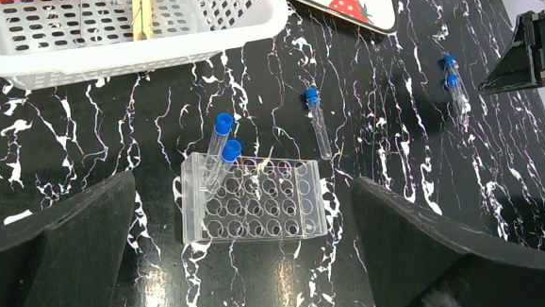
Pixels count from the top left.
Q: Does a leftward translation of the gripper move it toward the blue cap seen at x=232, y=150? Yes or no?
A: Yes
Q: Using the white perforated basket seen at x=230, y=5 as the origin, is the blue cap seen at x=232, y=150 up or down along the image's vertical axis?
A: Down
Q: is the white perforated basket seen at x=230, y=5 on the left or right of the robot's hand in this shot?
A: Left
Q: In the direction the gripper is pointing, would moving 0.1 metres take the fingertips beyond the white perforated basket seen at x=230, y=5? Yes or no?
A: No
